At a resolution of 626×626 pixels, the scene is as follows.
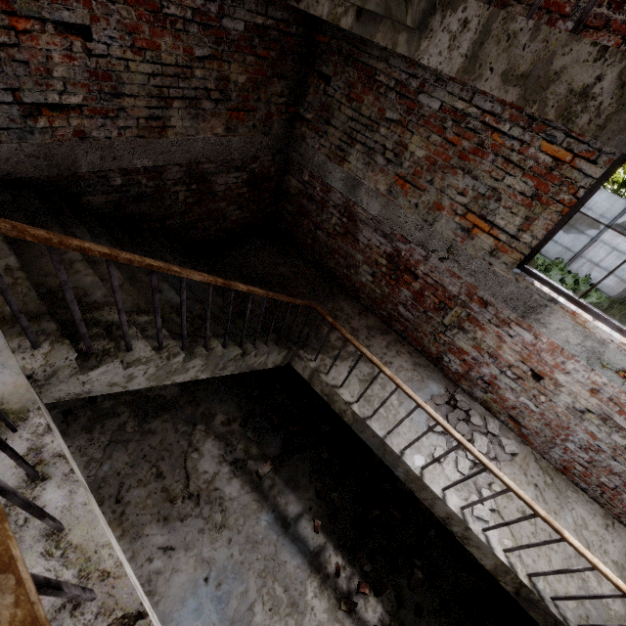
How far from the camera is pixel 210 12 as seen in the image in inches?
123

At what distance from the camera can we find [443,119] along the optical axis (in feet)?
11.1

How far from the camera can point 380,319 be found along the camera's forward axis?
5078 mm

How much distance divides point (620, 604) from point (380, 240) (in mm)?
4710

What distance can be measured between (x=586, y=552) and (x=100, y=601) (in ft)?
11.5

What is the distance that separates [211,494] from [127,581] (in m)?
3.68

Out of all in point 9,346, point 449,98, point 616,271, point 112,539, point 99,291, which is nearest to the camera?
point 112,539

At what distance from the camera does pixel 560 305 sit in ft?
10.9

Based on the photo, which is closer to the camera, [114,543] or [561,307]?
[114,543]

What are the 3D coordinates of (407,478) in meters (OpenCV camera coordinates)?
(1.10, 1.93, 3.64)

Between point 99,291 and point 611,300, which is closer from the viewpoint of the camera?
point 99,291

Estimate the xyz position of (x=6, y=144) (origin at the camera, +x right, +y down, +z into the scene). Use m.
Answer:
(-2.65, -1.46, 2.70)

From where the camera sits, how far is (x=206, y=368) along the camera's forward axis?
2.75 meters

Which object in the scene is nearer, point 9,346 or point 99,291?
point 9,346

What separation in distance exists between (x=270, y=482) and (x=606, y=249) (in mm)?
18861

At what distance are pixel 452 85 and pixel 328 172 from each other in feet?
6.22

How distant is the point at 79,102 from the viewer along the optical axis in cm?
286

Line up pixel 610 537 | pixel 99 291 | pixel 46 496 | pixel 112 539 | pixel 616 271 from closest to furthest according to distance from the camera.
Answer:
1. pixel 46 496
2. pixel 112 539
3. pixel 99 291
4. pixel 610 537
5. pixel 616 271

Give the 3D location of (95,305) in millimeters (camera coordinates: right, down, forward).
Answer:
(-1571, -53, 2260)

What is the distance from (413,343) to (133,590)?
4.33 meters

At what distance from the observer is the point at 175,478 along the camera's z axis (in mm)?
4387

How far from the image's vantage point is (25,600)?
51 centimetres

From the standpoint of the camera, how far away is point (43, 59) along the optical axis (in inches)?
99.7
